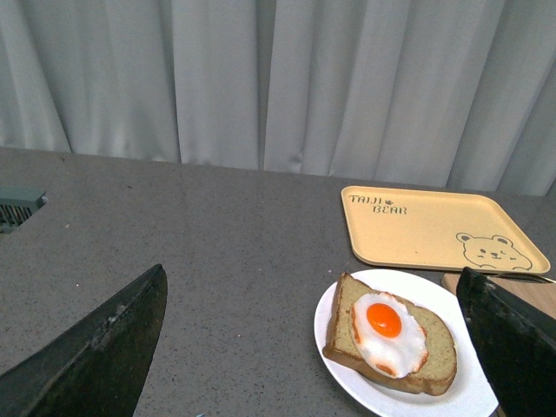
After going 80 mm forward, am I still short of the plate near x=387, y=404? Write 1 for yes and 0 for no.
1
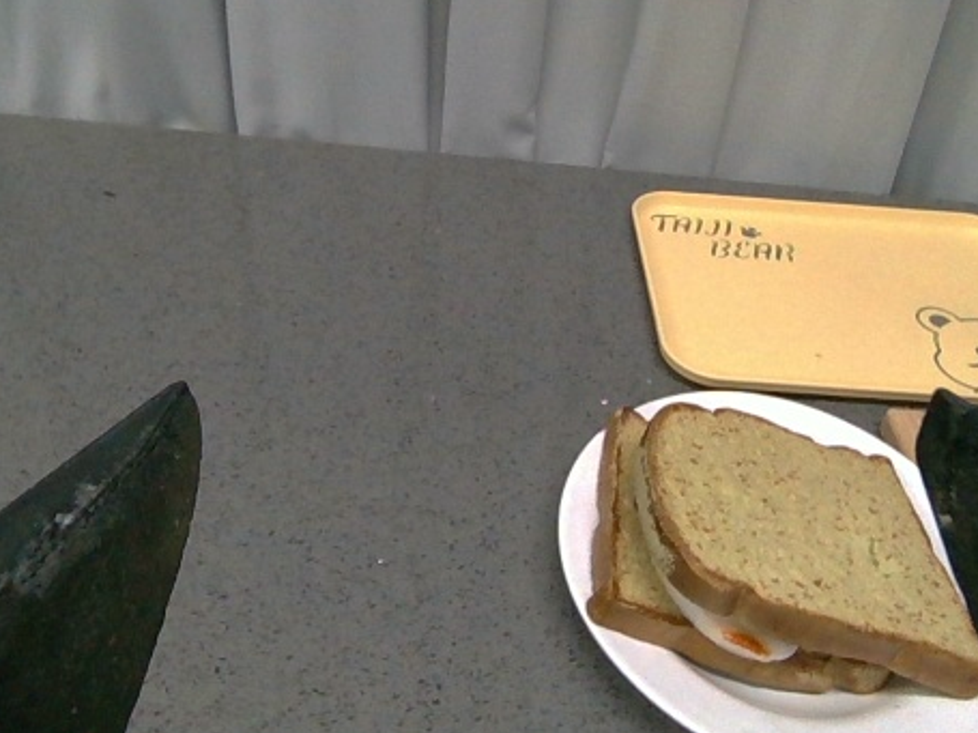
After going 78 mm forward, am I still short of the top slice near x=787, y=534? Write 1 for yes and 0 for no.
1
